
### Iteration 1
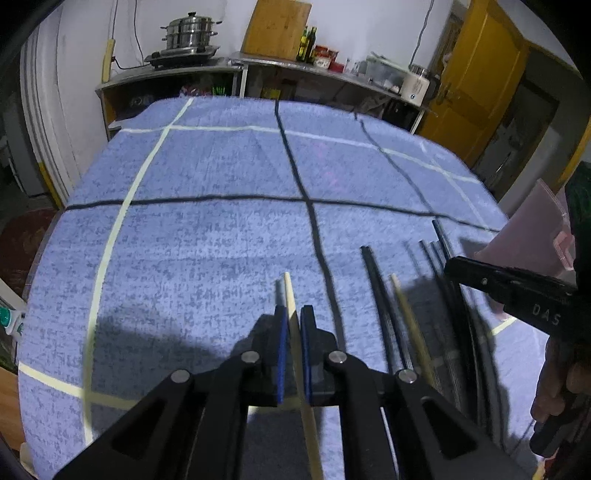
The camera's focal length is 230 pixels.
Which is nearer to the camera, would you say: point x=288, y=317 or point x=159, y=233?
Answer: Point x=288, y=317.
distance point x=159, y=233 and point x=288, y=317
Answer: 4.4in.
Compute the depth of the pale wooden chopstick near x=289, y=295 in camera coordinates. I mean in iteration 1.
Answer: 5.2in.
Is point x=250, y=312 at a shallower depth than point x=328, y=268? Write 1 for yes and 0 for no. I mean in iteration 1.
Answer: 1

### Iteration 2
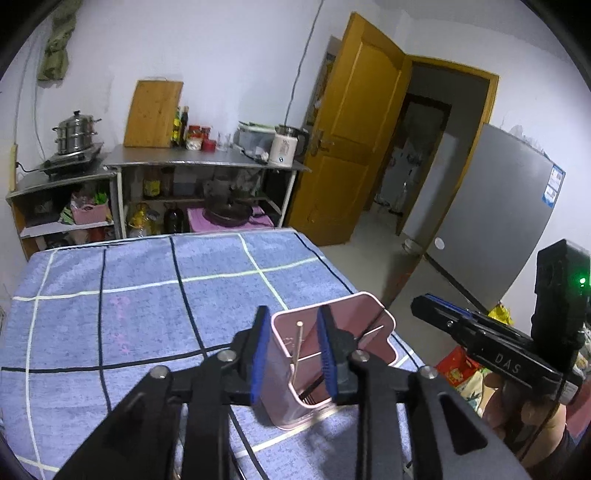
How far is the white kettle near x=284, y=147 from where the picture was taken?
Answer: 46.5in.
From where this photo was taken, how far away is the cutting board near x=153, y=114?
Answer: 38.6in.

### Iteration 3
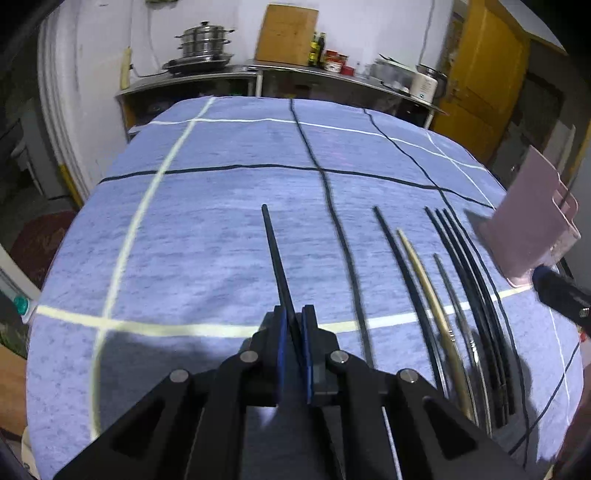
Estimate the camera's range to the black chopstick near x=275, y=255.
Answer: 6.0in.
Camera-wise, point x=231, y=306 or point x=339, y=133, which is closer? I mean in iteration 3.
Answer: Point x=231, y=306.
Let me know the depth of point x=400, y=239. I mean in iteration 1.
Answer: 7.9in.
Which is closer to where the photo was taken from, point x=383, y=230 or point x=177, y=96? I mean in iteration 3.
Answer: Point x=383, y=230.
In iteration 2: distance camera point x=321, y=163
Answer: 58.3in.
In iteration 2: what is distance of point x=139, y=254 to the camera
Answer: 15.7in.
